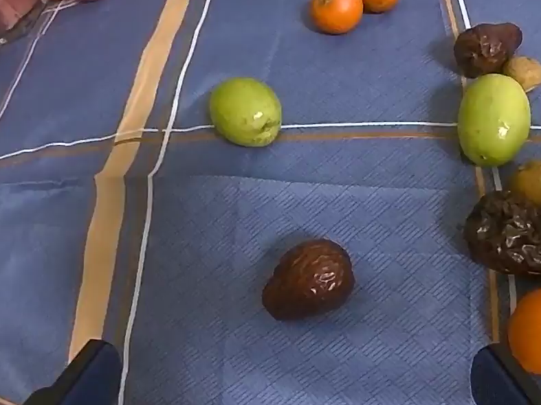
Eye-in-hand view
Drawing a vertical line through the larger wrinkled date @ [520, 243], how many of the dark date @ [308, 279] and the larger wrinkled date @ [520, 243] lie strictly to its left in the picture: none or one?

one

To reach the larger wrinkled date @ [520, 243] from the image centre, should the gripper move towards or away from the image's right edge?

towards

